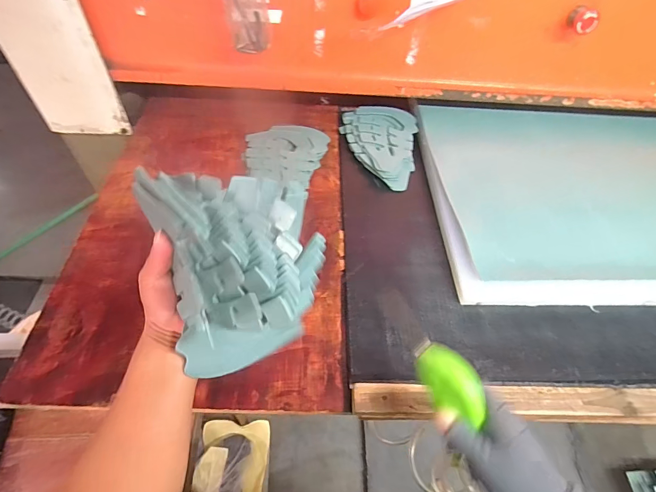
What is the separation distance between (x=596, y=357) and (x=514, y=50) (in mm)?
542

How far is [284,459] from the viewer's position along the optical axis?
121.4 centimetres

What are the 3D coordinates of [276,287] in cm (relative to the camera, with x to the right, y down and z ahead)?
(-4.1, 3.4, 29.6)

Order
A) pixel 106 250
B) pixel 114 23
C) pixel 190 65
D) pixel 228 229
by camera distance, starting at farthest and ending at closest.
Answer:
1. pixel 190 65
2. pixel 114 23
3. pixel 106 250
4. pixel 228 229

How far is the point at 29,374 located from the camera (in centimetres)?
44.9

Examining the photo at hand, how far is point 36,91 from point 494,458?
93.4 cm

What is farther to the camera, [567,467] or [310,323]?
[567,467]

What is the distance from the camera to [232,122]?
2.546ft

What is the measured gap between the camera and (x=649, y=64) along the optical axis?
69.9 centimetres

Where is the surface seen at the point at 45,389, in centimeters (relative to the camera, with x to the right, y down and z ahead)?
(-33.9, 17.3, 44.2)

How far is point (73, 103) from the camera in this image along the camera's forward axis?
731 mm

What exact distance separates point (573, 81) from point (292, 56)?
0.544 m

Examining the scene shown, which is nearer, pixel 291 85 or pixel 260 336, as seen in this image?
pixel 260 336

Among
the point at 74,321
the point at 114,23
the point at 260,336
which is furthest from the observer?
the point at 114,23

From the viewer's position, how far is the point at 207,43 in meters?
0.664

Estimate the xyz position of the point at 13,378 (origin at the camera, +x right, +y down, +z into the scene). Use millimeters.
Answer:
(-382, 161, 446)

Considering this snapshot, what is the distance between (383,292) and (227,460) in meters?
0.803

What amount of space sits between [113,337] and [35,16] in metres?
0.545

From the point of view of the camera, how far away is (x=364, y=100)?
81.9 cm

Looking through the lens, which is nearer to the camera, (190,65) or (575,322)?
(575,322)

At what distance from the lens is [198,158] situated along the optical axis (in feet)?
2.299

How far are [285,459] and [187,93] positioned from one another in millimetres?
1138

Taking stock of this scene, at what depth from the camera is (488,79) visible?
71.1cm
